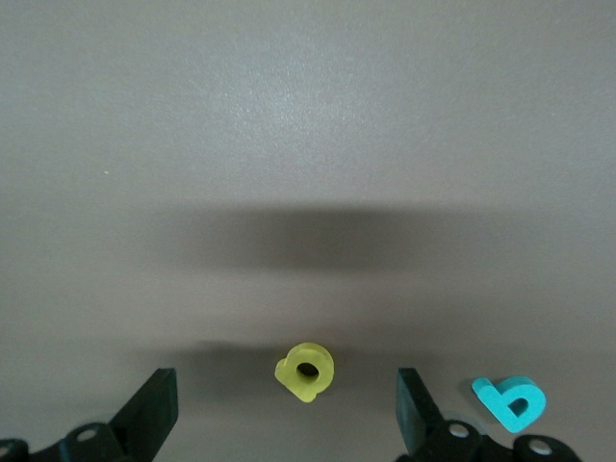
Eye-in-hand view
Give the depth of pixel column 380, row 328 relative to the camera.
Estimated at 182 millimetres.
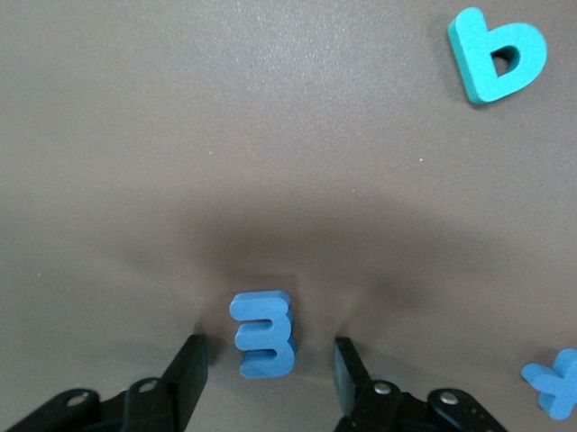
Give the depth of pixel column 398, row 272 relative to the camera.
Estimated at 142 millimetres.
